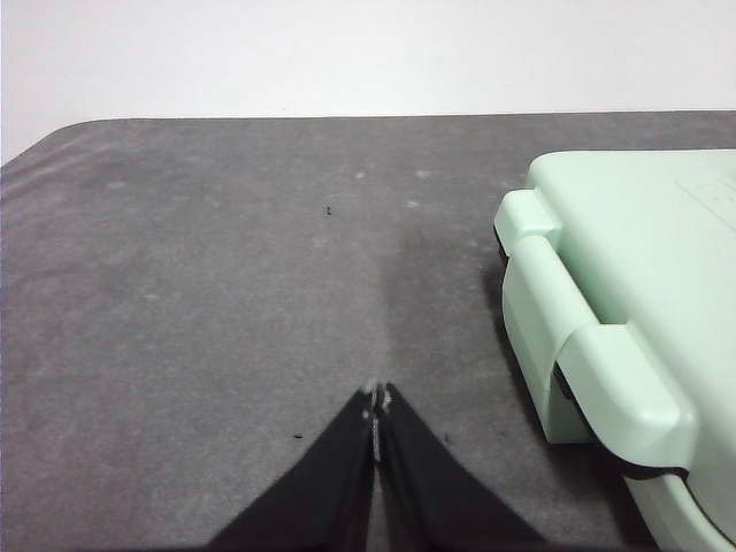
Q: Of the flat griddle at 621,299 and the spot at pixel 378,342, which is a longer way from the camera?
[a] the spot at pixel 378,342 [b] the flat griddle at 621,299
A: a
Q: Please tell me whether the spot at pixel 169,229 or the spot at pixel 317,366 is farther from the camera.
[a] the spot at pixel 317,366 [b] the spot at pixel 169,229
A: b
Q: Depth estimate for the spot at pixel 665,167, please.
[a] 549 millimetres [b] 976 millimetres [c] 309 millimetres [d] 1736 millimetres
A: c
Q: Compare the spot at pixel 656,194 with the spot at pixel 720,454: which one is closer to the camera?
[a] the spot at pixel 656,194 [b] the spot at pixel 720,454
A: b
Q: How far are the flat griddle at 621,299 and the spot at pixel 656,194 from each other?
[a] 186 millimetres [b] 97 millimetres
A: b
